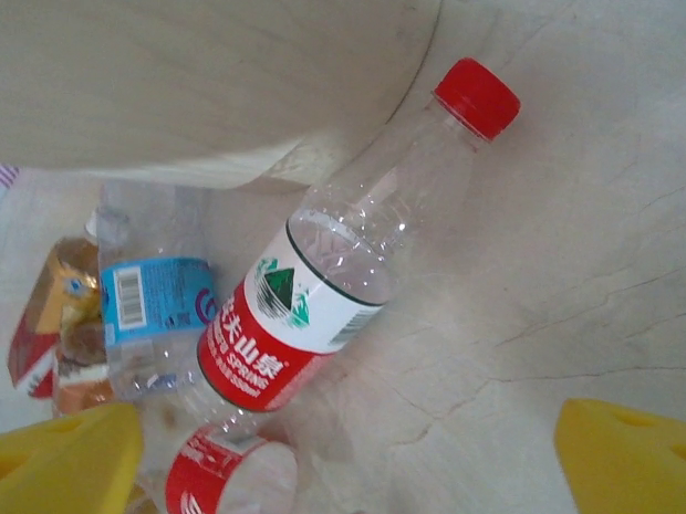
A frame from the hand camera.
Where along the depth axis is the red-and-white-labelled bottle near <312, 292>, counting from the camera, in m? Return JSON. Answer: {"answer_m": 0.187}
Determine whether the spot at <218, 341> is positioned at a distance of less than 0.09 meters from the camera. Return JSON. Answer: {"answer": false}
